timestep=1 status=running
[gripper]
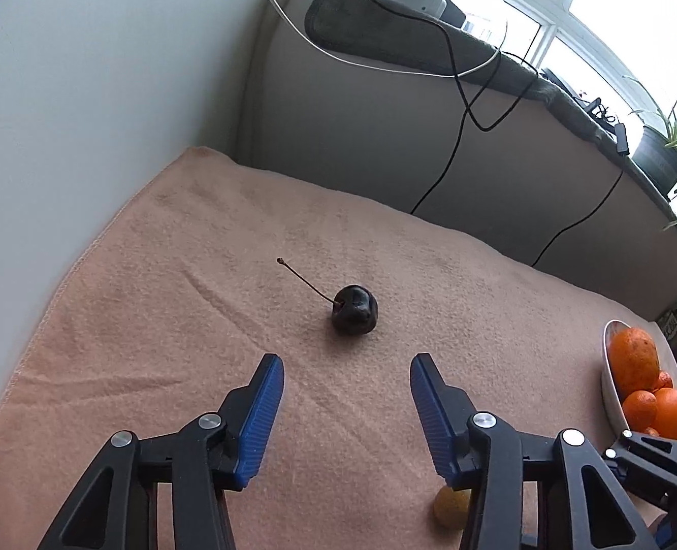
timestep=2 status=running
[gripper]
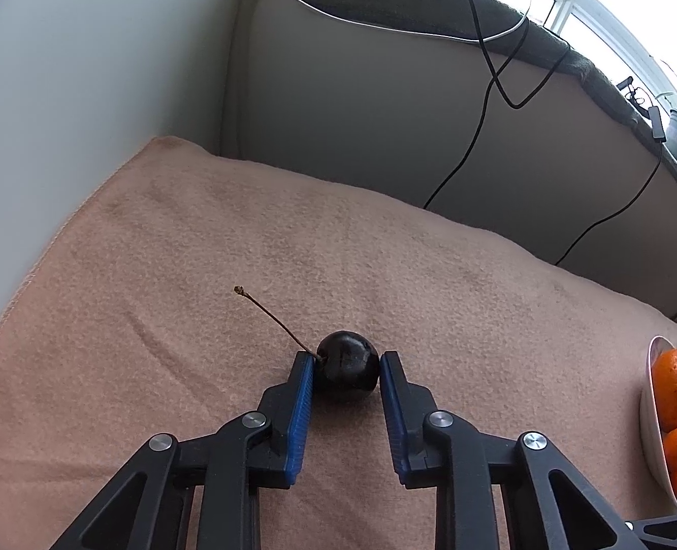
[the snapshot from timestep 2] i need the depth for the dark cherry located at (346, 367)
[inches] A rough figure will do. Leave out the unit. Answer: 4
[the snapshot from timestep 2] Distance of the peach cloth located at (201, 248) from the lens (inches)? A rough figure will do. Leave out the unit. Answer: 6
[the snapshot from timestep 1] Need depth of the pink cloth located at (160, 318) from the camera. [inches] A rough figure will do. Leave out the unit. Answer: 6
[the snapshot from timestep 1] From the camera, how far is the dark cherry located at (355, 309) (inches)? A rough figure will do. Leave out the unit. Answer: 6
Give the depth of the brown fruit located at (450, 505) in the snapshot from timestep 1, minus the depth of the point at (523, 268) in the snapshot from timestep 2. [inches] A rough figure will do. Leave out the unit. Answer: -4
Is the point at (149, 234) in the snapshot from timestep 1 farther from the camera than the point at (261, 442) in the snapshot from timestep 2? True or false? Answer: True
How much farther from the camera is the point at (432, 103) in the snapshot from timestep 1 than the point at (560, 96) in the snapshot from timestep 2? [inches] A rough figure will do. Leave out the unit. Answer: 3
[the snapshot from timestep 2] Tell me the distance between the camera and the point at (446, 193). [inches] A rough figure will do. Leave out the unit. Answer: 14
